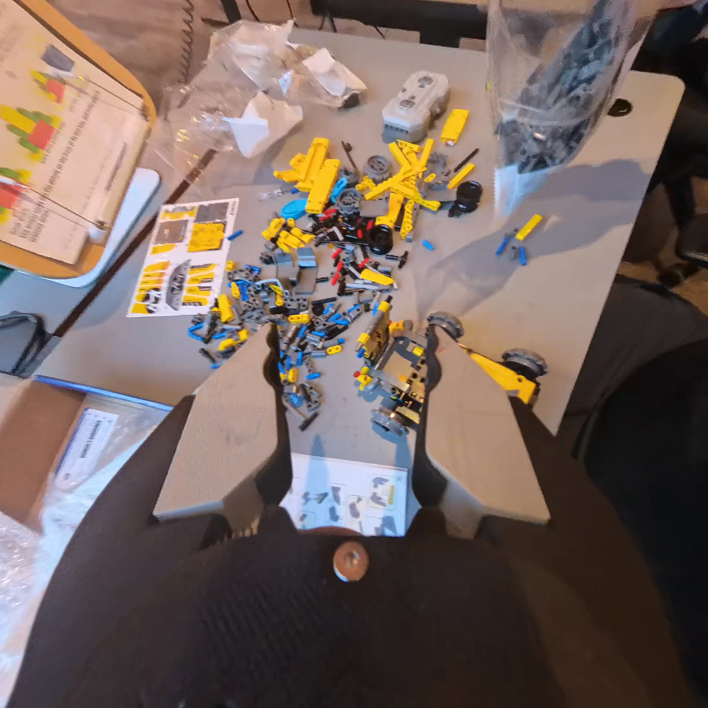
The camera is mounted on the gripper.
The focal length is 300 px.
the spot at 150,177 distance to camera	48.1 cm
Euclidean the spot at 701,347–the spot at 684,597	24.6 cm
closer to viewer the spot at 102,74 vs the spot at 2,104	the spot at 2,104
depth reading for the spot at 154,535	5.7 cm
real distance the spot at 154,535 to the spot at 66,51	60.8 cm
